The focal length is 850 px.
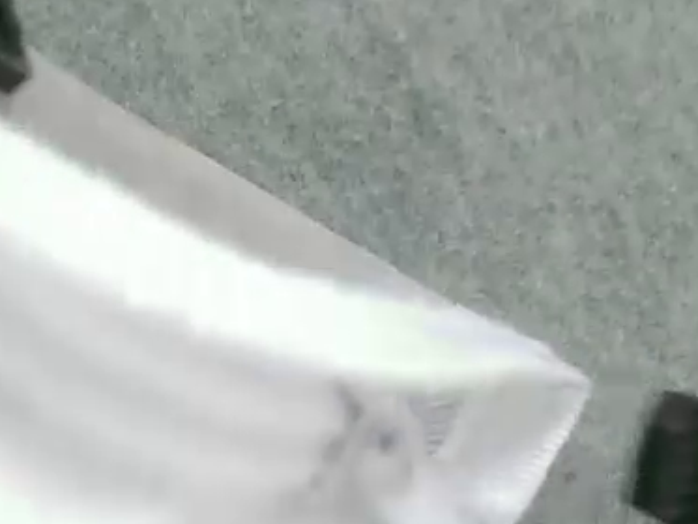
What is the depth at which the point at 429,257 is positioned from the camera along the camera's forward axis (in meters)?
0.303

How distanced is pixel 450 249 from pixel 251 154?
7.9cm

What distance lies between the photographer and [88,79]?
0.881 feet

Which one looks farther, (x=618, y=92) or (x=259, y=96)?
(x=618, y=92)

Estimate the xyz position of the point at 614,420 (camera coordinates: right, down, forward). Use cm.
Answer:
(10.2, 6.1, 32.4)

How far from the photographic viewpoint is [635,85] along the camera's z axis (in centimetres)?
34.6

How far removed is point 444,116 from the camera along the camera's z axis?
0.312 m

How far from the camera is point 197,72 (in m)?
0.281

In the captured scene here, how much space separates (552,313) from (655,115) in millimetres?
97

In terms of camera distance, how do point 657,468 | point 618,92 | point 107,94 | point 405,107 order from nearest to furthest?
point 657,468 → point 107,94 → point 405,107 → point 618,92

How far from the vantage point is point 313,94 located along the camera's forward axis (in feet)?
0.966

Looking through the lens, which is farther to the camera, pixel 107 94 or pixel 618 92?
pixel 618 92

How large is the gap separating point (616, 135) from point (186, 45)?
6.75 inches

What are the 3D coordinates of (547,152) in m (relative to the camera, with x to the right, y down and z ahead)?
(0.076, -0.042, 0.327)

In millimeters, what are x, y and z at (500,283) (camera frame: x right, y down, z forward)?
(56, 8, 313)

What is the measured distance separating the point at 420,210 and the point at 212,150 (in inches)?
3.01

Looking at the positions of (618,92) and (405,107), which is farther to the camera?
(618,92)

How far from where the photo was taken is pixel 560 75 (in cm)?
33.3

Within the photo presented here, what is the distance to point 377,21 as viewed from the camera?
307mm

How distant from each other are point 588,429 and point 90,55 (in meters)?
0.219

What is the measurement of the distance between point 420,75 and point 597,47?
82 mm

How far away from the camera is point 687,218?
348 millimetres

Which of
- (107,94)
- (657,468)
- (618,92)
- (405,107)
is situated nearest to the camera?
(657,468)
